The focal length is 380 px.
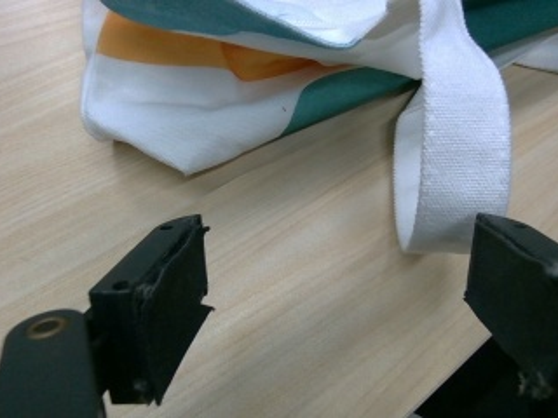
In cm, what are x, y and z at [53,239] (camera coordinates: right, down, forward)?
(-9.0, 1.2, 15.8)

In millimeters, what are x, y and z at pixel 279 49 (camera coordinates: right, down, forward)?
(1, -65, 155)

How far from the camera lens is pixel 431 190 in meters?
0.103

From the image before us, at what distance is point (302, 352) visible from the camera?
13.3 cm

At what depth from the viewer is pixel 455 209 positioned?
0.105 metres

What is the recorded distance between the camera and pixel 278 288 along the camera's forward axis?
14.5cm

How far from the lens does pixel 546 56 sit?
0.198m

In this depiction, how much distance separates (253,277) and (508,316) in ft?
0.305

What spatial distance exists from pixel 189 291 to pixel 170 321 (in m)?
0.011

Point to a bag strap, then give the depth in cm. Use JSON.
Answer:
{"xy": [452, 148], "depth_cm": 9.9}

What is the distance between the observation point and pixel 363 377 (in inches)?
5.07

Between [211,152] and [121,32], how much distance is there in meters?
0.076

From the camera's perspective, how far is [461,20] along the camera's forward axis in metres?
0.115

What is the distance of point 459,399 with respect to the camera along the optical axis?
0.125m

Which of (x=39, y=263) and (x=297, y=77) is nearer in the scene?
(x=39, y=263)

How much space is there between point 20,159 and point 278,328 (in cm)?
13.9

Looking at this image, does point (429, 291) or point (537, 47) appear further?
point (537, 47)

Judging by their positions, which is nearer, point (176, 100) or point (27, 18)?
point (176, 100)
